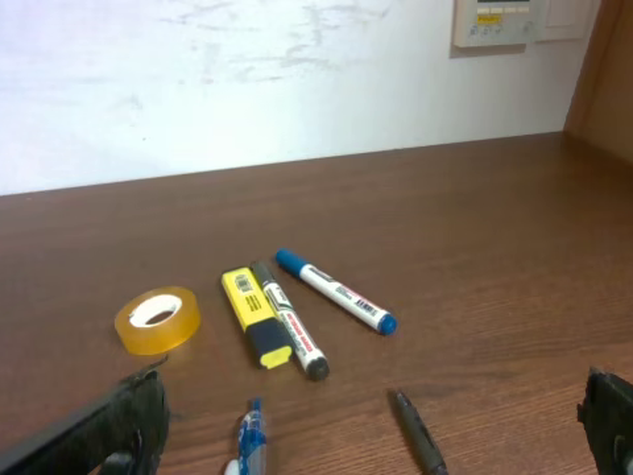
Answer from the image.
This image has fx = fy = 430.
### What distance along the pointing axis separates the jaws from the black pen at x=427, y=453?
9.7 cm

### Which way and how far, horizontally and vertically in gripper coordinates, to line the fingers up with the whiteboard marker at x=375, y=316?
Left: 0.4 cm, down: 11.9 cm

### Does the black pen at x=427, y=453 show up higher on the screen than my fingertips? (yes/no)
No

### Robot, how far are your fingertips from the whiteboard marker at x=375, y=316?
23.1 cm

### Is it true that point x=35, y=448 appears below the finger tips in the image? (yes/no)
Yes

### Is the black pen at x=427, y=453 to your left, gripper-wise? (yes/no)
No

